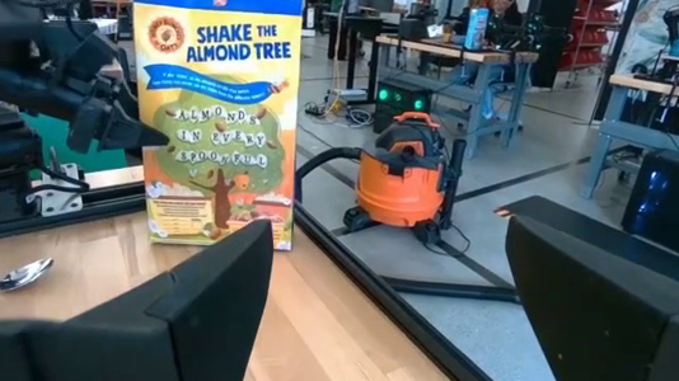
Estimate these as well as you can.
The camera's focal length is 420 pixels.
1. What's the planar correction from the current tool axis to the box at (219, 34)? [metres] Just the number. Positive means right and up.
-0.152, 0.035
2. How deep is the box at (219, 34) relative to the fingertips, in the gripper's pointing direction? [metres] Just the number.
0.401
